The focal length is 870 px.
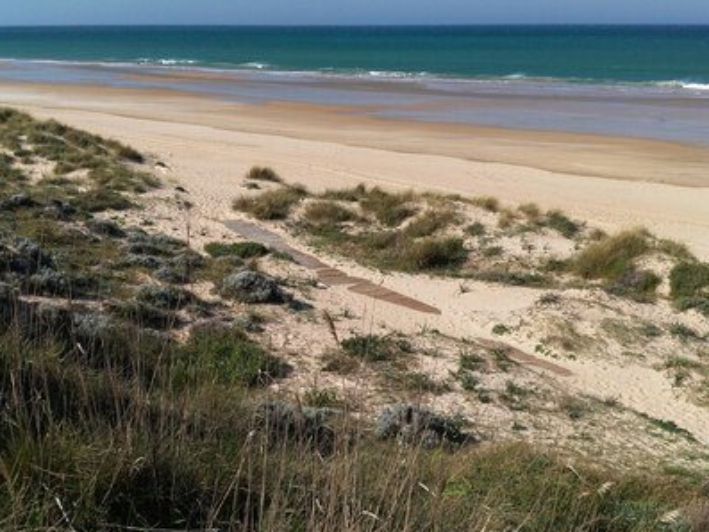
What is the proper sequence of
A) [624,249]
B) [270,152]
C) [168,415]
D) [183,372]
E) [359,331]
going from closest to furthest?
[168,415] < [183,372] < [359,331] < [624,249] < [270,152]

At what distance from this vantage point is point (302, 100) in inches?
2048

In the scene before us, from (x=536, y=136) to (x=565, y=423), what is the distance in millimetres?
28825

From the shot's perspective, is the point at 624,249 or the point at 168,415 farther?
the point at 624,249

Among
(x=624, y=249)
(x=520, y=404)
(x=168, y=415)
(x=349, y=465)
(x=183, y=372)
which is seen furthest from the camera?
(x=624, y=249)

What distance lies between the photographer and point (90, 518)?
338 centimetres

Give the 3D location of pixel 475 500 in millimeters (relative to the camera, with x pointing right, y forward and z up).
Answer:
(594, 4312, -1147)

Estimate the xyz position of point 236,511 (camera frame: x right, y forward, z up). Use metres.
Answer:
(-0.50, 3.72, -1.03)

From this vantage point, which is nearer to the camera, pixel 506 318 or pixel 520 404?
pixel 520 404

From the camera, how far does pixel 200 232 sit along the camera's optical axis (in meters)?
16.0

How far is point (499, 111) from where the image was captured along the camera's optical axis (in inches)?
1799

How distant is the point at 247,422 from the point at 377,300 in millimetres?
8169

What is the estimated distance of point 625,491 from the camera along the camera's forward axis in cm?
679

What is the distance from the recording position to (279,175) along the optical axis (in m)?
24.6

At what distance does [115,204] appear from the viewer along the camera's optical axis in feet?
56.0

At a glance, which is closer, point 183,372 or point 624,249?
point 183,372

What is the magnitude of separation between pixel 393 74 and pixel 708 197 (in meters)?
55.3

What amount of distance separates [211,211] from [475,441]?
12.0 meters

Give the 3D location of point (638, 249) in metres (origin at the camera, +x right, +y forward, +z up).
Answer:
(5.28, 16.18, 0.32)

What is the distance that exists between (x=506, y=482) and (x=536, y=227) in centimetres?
1292

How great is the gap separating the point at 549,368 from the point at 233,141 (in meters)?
23.5

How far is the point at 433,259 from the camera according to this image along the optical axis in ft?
52.7

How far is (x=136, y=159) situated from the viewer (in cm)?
2401
